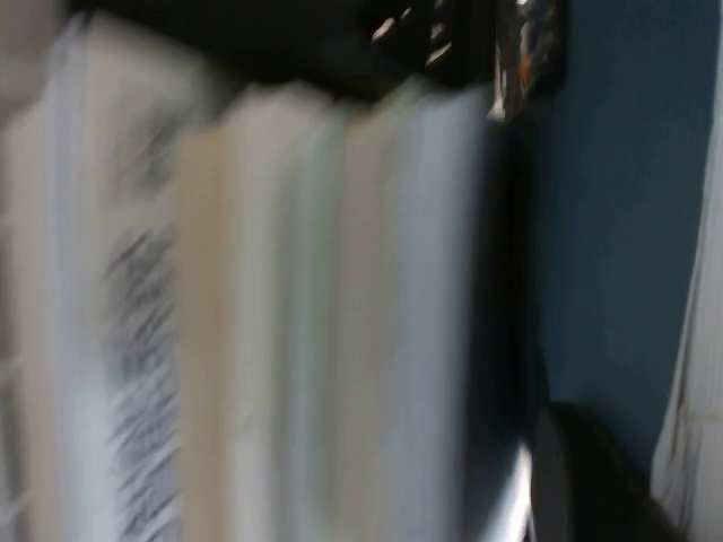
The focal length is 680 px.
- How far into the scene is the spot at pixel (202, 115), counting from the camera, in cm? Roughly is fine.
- about 21 centimetres
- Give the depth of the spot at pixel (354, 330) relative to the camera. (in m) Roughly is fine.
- about 0.17 metres
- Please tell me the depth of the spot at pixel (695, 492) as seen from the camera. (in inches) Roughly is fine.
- about 4 inches
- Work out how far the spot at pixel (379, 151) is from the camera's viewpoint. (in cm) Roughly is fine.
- about 16 centimetres
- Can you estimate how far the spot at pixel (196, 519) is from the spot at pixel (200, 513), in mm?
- about 3 millimetres
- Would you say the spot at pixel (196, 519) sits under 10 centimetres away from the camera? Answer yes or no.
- no
